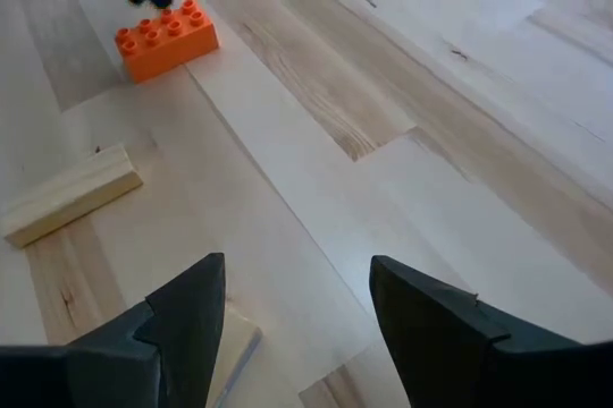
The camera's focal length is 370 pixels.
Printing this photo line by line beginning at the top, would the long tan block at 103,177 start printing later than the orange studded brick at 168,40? Yes.
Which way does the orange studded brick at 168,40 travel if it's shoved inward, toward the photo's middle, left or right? Right.
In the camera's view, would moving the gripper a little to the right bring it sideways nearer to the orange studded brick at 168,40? No.
